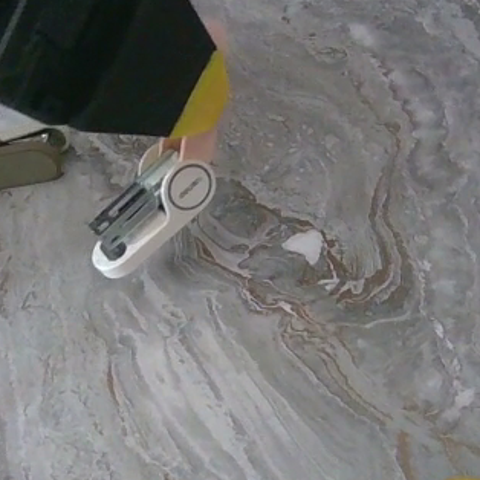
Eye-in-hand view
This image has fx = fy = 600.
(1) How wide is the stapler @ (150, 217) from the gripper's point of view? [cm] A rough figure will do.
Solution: It's about 3 cm across.
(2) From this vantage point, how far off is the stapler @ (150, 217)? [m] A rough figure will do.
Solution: The camera is 0.26 m from the stapler @ (150, 217).
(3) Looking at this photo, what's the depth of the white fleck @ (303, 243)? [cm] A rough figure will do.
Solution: Maybe 29 cm.
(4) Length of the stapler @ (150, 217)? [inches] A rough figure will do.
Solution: I'd put the stapler @ (150, 217) at 3 in.
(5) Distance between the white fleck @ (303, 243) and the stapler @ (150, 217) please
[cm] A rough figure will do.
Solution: Somewhere around 8 cm.
